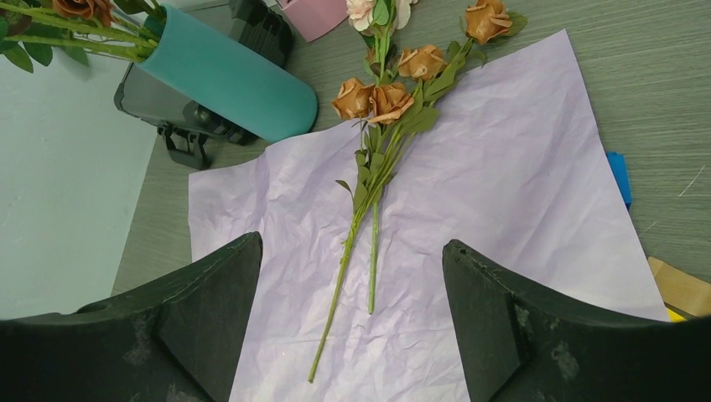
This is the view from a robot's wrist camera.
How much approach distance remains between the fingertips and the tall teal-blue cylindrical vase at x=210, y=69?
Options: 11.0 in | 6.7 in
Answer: 11.0 in
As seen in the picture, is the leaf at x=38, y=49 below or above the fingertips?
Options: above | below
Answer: above
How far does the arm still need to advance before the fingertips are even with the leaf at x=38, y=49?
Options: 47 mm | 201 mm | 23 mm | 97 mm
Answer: 201 mm
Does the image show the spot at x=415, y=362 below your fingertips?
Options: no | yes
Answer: yes
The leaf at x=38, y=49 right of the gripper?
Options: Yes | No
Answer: No
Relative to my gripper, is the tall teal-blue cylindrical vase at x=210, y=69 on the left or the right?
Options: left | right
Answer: left
